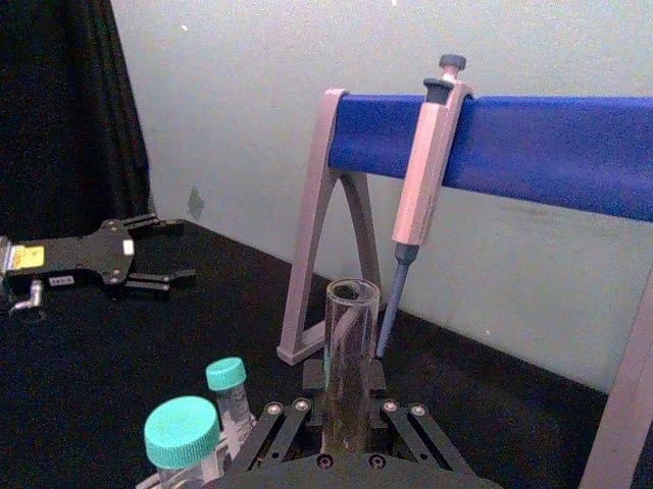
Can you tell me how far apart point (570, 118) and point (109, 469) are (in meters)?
0.412

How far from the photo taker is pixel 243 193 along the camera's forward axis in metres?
0.721

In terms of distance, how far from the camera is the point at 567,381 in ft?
1.302

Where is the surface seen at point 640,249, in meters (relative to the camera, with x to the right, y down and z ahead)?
(0.269, 0.004, 0.338)

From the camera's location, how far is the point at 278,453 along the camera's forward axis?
11.6 centimetres

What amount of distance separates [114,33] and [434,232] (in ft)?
2.727

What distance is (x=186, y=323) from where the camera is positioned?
1.647ft

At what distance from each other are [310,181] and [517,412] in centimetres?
28.6

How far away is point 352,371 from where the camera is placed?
0.424 ft

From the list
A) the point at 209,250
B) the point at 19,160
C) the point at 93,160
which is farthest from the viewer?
the point at 93,160

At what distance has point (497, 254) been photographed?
1.390 feet

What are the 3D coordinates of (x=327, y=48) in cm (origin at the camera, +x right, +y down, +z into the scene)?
(0.4, -24.9, 50.5)

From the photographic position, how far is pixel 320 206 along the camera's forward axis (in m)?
0.393

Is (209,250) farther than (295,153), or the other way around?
(209,250)

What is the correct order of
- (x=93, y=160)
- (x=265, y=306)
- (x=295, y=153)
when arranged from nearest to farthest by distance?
(x=265, y=306) → (x=295, y=153) → (x=93, y=160)

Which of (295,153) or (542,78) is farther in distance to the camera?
(295,153)

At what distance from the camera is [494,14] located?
36.4 cm

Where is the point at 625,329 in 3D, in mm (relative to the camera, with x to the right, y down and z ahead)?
(275, 77, 362)

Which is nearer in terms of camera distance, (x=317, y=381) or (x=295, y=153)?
(x=317, y=381)

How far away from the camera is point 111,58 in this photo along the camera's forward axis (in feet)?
2.841

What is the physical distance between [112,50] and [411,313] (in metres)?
0.841

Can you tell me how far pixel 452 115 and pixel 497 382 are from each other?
268 millimetres

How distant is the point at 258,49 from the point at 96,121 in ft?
1.671
